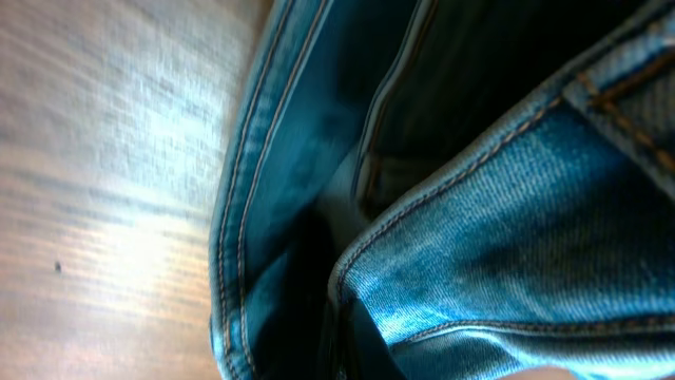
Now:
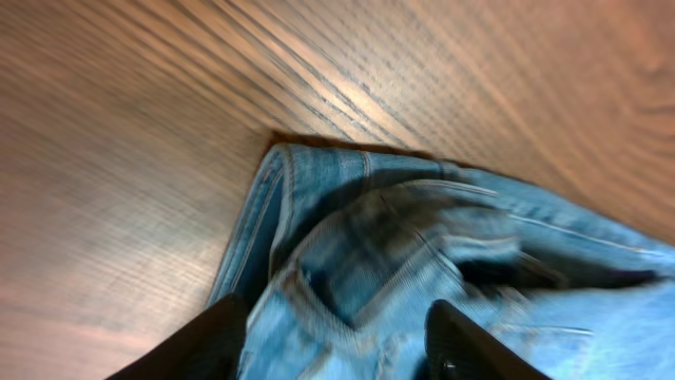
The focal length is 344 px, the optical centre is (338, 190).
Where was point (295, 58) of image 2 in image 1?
out of view
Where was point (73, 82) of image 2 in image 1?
out of view
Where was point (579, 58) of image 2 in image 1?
out of view
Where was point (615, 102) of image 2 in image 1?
out of view
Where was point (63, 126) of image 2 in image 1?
out of view
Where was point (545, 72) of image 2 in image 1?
out of view
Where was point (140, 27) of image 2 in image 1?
out of view
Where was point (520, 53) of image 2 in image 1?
out of view
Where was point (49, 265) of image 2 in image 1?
out of view
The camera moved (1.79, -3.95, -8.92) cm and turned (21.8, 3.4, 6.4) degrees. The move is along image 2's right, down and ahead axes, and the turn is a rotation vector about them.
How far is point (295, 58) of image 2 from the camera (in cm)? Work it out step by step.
In image 1: out of view, so can't triangulate
Estimated depth ≈ 14.4 cm
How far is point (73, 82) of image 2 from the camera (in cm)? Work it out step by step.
In image 1: out of view, so can't triangulate
Estimated depth ≈ 12.7 cm
